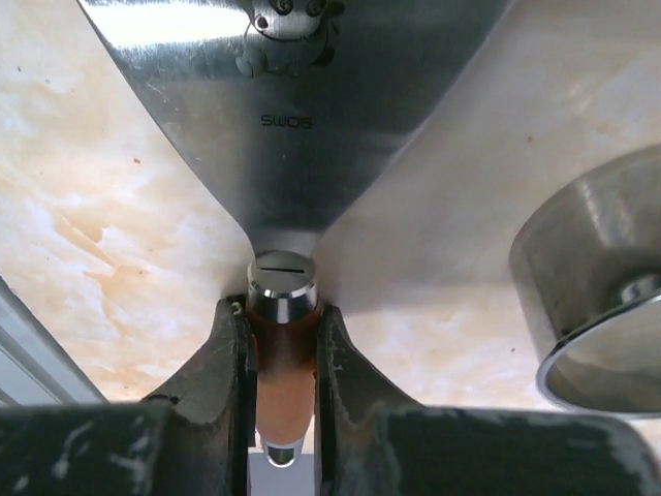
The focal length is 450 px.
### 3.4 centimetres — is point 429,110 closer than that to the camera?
no

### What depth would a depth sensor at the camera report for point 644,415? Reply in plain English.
The camera is 12.4 centimetres from point 644,415.

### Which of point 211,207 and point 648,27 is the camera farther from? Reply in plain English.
Point 211,207 is further.

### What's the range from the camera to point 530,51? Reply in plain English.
About 8.2 centimetres from the camera.

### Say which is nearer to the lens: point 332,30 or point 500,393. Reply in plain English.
Point 332,30 is nearer.

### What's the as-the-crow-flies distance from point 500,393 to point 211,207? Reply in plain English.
About 15.3 centimetres.

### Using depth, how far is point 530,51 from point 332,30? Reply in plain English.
It comes to 3.8 centimetres.

